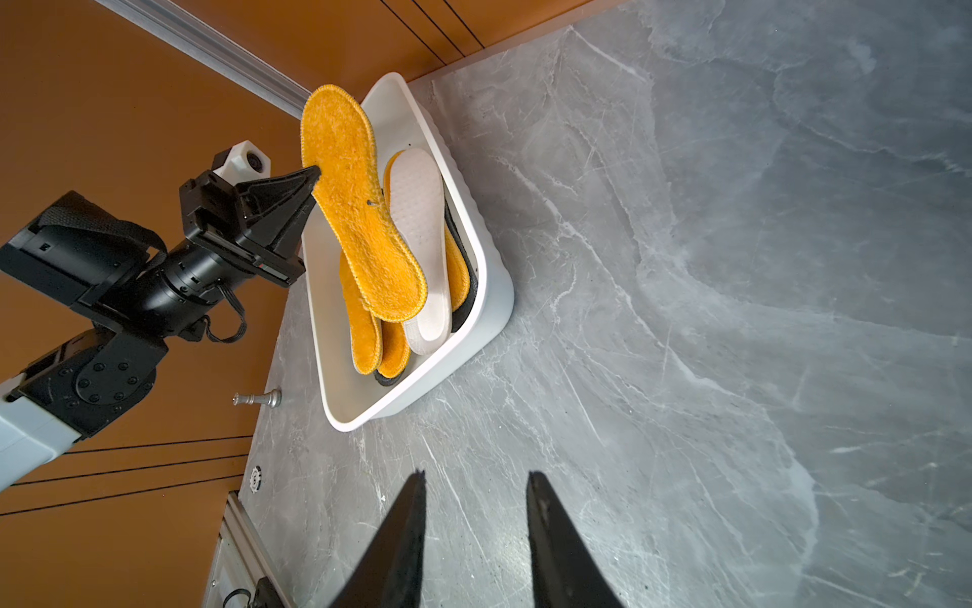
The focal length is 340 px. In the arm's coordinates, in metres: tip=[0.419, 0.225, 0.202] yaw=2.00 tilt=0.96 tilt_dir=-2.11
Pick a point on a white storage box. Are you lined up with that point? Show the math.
White storage box: at (497, 299)
Spot straight below the gripper: (648, 440)
Offset right in the picture ≈ -0.093 m
Offset up in the picture ≈ 0.100 m
Picture right, in the arm's axes = (cos(yaw), sin(yaw)) = (cos(2.00), sin(2.00)) = (-0.416, 0.909)
Picture up, in the arm's axes = (-sin(yaw), cos(yaw)) = (-0.909, -0.416)
Move = offset right · picture right + offset up · picture up = -0.093 · (-0.416, 0.909) + 0.100 · (-0.909, -0.416) = (-0.052, -0.126) m
Target = tip + move = (0.419, 0.225) + (-0.052, -0.126) = (0.367, 0.099) m
Distance to move = √((-0.052)² + (-0.126)²) = 0.136 m
Lined up (within 0.02 m)? 0.136 ≥ 0.02, so no
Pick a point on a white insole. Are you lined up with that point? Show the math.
White insole: at (424, 237)
Spot straight below the gripper: (648, 440)
Offset right in the picture ≈ -0.192 m
Offset up in the picture ≈ 0.183 m
Picture right, in the arm's axes = (cos(yaw), sin(yaw)) = (cos(2.00), sin(2.00)) = (-0.416, 0.909)
Picture up, in the arm's axes = (-sin(yaw), cos(yaw)) = (-0.909, -0.416)
Move = offset right · picture right + offset up · picture up = -0.192 · (-0.416, 0.909) + 0.183 · (-0.909, -0.416) = (-0.086, -0.251) m
Target = tip + move = (0.419, 0.225) + (-0.086, -0.251) = (0.333, -0.026) m
Distance to move = √((-0.086)² + (-0.251)²) = 0.265 m
Lined up (within 0.02 m)? 0.265 ≥ 0.02, so no
